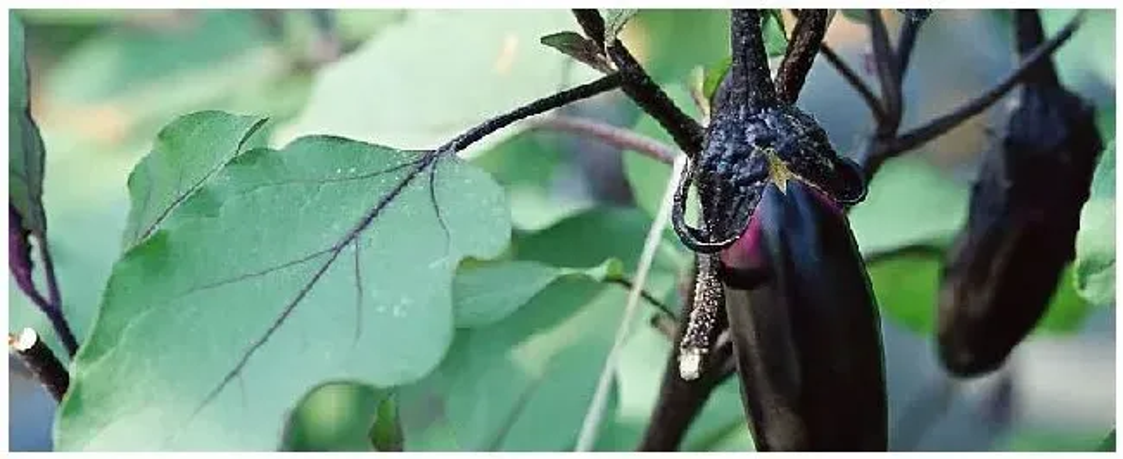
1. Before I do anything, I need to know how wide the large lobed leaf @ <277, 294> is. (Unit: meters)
about 0.098 m
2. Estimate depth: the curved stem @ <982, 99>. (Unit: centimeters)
about 105.4 cm
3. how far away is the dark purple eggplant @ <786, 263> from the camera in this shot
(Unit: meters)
about 0.846 m
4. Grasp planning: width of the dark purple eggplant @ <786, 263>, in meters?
about 0.053 m
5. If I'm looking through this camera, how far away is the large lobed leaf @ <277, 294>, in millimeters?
about 835 mm
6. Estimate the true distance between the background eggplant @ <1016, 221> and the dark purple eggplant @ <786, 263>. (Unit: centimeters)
about 27.7 cm
